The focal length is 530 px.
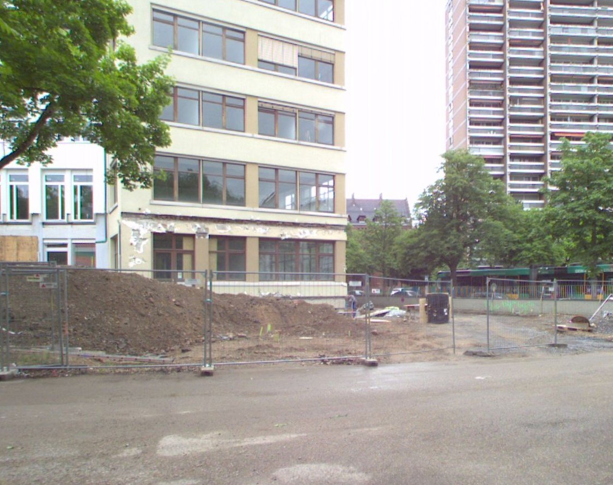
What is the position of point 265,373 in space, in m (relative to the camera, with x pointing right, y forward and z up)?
(-0.78, 10.50, -2.56)

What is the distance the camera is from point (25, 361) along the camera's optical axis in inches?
418

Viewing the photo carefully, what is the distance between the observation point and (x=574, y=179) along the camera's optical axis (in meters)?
33.0

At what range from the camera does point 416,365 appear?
447 inches

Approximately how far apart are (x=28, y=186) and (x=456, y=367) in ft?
101

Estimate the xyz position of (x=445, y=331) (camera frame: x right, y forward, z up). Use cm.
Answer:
(568, 2094, -355)

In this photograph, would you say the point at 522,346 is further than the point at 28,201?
No

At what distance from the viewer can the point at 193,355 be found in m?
13.2

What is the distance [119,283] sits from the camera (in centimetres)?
1655

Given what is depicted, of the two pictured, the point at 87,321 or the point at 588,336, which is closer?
the point at 87,321

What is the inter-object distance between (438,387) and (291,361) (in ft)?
14.4

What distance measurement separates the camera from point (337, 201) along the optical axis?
34.1 metres

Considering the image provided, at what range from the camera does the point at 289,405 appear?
292 inches

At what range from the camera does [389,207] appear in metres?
53.2

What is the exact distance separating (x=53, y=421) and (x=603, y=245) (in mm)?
32244

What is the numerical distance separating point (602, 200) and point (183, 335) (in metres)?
26.3

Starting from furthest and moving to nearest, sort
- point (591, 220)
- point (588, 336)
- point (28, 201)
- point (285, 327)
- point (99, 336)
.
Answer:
point (28, 201) → point (591, 220) → point (285, 327) → point (588, 336) → point (99, 336)

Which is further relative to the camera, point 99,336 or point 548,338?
point 548,338

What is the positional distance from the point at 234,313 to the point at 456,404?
13.7 meters

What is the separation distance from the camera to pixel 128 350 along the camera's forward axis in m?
14.0

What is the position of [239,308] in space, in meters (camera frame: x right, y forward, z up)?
(-2.44, 20.23, -2.50)

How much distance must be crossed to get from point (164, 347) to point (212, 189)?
26309 mm

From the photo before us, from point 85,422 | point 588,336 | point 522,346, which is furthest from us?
point 588,336
